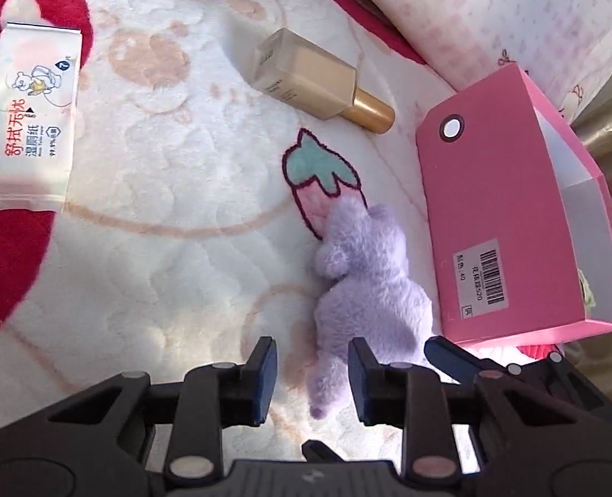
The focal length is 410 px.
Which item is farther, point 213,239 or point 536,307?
point 536,307

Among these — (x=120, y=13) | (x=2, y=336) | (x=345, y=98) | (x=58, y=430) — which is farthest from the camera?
(x=345, y=98)

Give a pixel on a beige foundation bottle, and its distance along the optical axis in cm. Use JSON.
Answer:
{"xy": [307, 75], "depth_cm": 24.0}

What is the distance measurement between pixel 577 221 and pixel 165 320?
503 mm

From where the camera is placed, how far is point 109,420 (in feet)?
0.230

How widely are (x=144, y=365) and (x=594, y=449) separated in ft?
0.512

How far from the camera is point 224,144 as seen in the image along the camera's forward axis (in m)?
0.216

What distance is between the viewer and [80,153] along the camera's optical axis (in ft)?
0.534

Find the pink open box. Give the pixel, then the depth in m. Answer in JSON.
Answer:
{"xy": [489, 219], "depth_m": 0.271}

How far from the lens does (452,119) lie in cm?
31.3

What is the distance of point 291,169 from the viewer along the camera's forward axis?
0.240m

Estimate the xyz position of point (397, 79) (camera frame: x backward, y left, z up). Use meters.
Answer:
(-0.341, -0.081, 0.151)

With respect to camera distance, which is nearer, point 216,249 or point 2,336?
point 2,336

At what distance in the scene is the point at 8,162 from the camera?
4.87 inches

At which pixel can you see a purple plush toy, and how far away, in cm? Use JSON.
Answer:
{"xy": [374, 297], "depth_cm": 20.2}

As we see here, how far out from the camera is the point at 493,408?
7.7cm

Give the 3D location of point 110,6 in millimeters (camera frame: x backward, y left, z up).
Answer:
(-184, 110, 135)

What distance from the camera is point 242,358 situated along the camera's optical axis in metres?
0.187

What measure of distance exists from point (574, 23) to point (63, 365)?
23.53 inches
